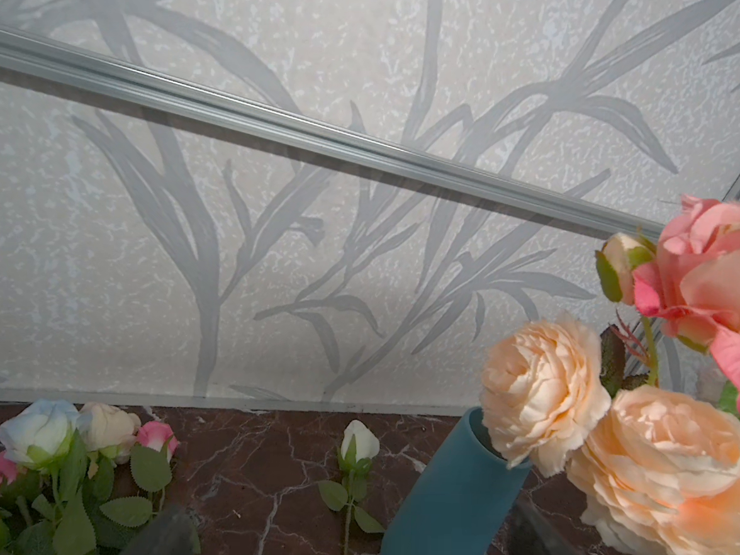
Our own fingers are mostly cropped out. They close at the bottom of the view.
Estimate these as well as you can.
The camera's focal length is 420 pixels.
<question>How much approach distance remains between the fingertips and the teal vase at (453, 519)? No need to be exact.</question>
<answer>21 cm</answer>
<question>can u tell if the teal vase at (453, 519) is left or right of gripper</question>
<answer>right</answer>
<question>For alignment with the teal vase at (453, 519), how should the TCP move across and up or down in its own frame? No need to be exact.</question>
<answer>right by 11 cm, down by 29 cm</answer>
